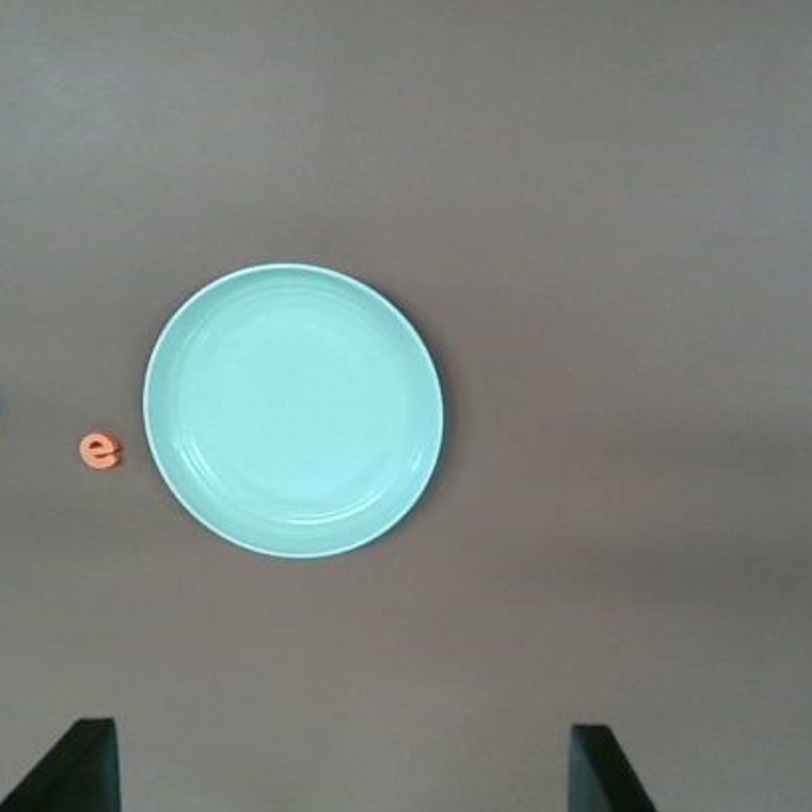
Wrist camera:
the blue plate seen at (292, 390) forward offset from the gripper tips along the gripper's pointing direction:
14.4 inches
the blue plate up/down from approach axis (gripper frame):
up: 2.6 inches
the blue plate lateral position vs fingertips:
left: 2.3 inches
